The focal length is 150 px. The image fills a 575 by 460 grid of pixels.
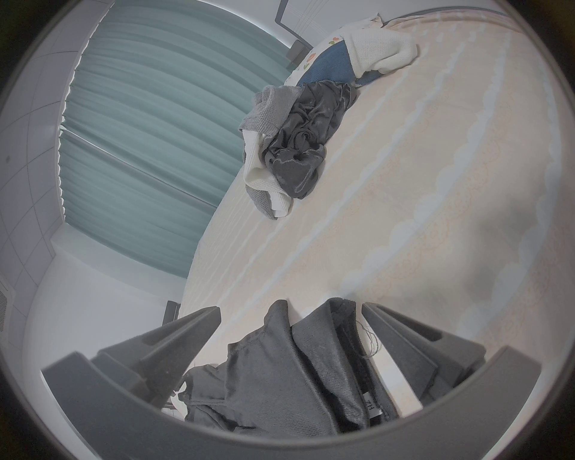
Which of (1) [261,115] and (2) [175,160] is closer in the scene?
(1) [261,115]

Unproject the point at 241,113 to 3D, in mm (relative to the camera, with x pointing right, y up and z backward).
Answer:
(-405, 1025, -1136)

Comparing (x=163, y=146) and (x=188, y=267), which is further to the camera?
(x=188, y=267)

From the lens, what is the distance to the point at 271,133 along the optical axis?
0.207 metres

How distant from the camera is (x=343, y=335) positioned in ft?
0.340

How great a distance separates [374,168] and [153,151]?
1856 mm

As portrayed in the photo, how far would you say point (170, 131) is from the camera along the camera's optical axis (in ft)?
3.500

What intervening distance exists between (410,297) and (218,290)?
16.87 inches

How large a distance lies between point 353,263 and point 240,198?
569mm

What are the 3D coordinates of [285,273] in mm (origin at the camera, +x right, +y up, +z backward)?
(-2, -57, -198)

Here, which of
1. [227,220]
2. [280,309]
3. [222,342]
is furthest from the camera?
[227,220]

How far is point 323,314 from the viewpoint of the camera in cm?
11.3

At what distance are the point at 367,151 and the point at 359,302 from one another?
169 millimetres

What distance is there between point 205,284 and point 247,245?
352mm

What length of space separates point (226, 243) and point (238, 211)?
4.77 inches

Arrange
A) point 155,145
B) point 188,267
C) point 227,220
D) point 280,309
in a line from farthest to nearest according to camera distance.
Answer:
point 188,267 > point 155,145 > point 227,220 > point 280,309

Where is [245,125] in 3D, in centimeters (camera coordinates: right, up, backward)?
(-6.8, 17.1, -22.1)

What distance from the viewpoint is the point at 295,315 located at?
0.156m

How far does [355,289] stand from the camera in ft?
0.385

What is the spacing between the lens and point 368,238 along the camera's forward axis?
0.127 metres

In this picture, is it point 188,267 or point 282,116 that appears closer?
point 282,116

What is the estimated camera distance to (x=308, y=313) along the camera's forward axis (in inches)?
5.64

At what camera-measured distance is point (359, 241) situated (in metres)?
0.133
